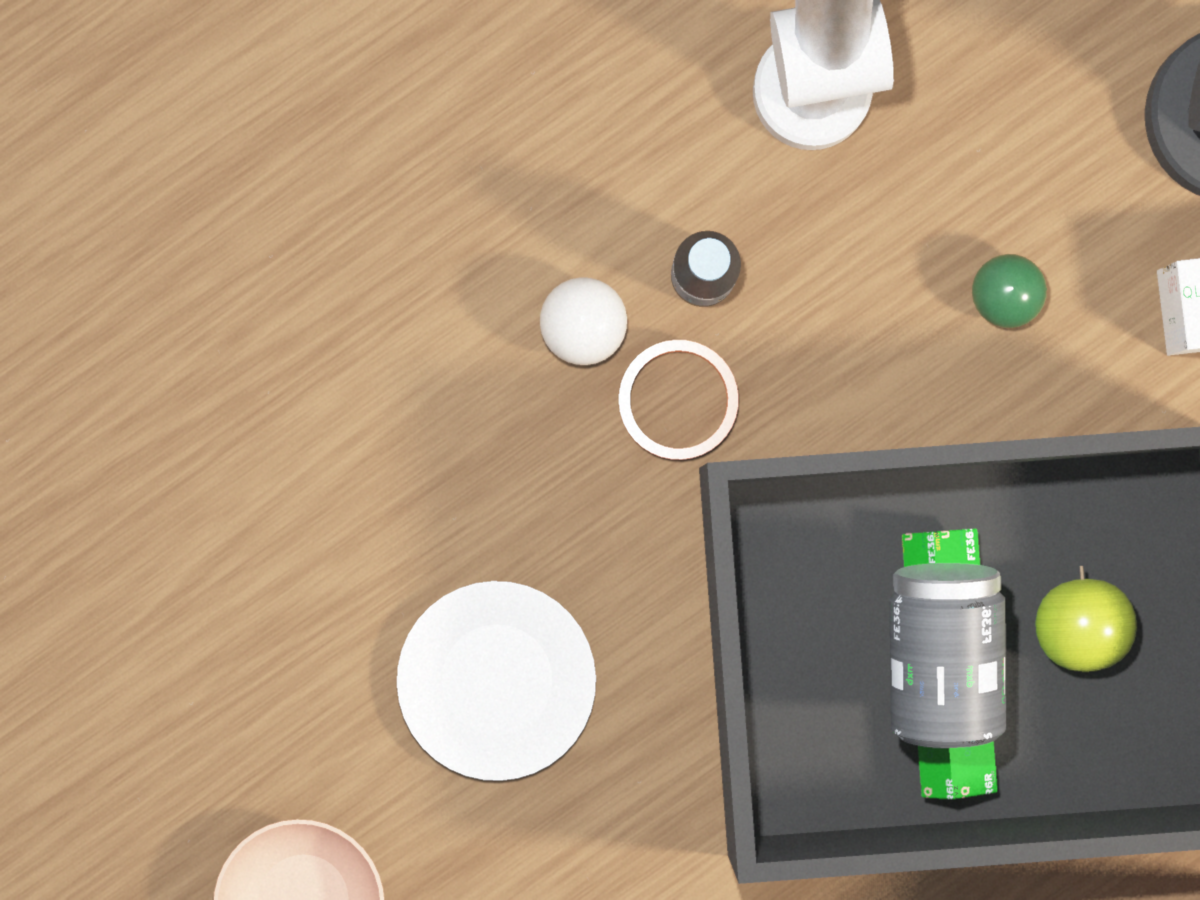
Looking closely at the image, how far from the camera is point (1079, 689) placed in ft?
7.081

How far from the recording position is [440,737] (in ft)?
7.046

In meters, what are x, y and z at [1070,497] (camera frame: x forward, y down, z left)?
(2.162, 0.037, -0.364)

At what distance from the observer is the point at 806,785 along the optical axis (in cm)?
215.6

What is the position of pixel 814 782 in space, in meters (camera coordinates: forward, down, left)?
(2.156, 0.256, -0.165)

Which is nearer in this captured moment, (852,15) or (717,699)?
(852,15)

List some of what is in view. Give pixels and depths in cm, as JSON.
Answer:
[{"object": "plate", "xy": [496, 680], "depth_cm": 215.7}, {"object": "ball", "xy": [583, 321], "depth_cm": 210.2}]

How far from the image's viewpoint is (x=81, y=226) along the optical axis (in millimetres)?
2171

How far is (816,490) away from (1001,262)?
8.85 inches

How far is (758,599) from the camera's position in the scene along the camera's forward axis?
2160 millimetres

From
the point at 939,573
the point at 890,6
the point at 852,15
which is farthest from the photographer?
the point at 890,6

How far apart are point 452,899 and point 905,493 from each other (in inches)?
18.47

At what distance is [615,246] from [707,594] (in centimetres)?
27.9

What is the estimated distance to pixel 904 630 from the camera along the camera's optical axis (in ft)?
6.660

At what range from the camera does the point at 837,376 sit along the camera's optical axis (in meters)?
2.168

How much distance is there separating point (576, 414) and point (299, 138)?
30.4 centimetres

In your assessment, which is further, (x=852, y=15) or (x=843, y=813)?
(x=843, y=813)

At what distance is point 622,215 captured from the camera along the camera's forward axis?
217.1 centimetres
